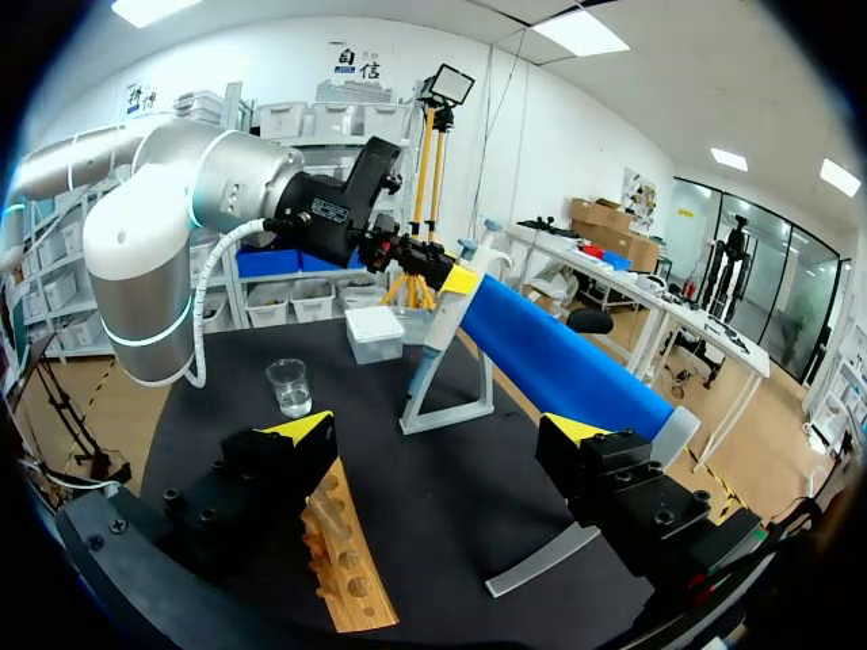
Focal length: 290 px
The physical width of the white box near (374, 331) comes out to 11.1 centimeters.
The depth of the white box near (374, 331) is 57.5 centimeters.
